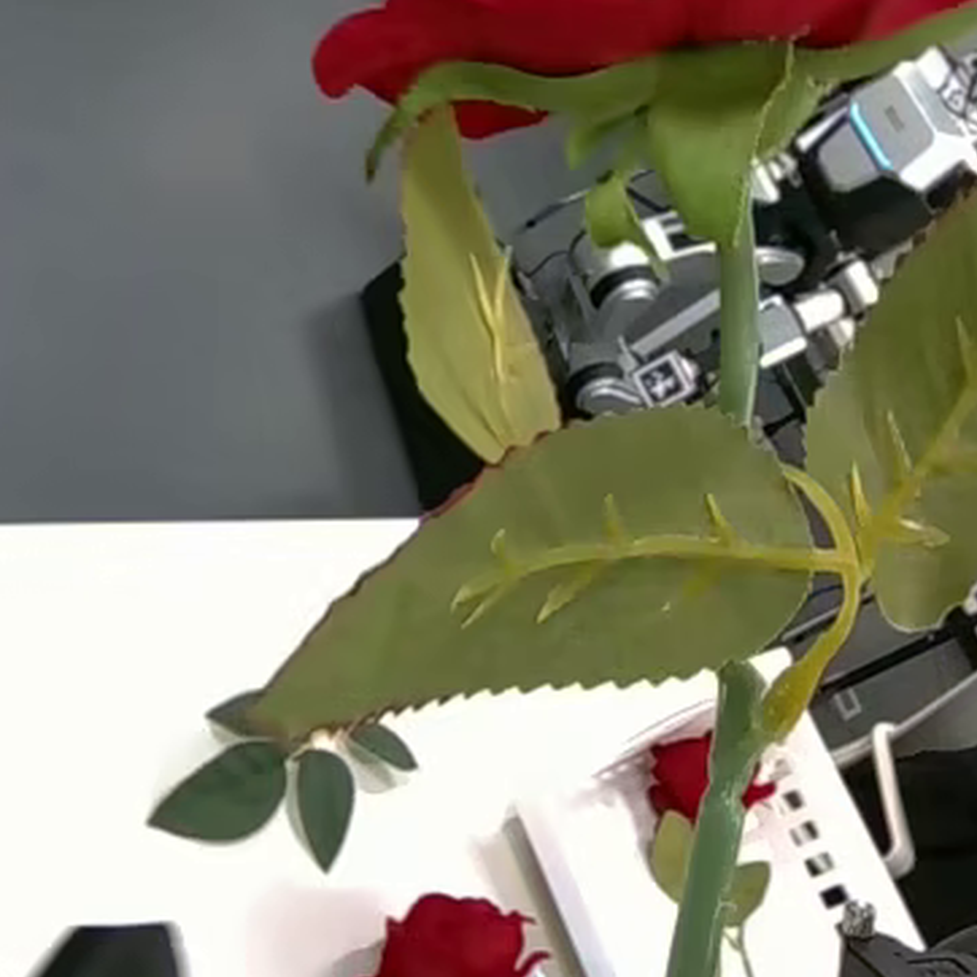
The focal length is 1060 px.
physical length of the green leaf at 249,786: 2.5 inches
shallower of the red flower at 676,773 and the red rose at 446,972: The red rose
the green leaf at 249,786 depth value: 19.4 inches
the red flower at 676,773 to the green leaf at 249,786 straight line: 12.7 inches
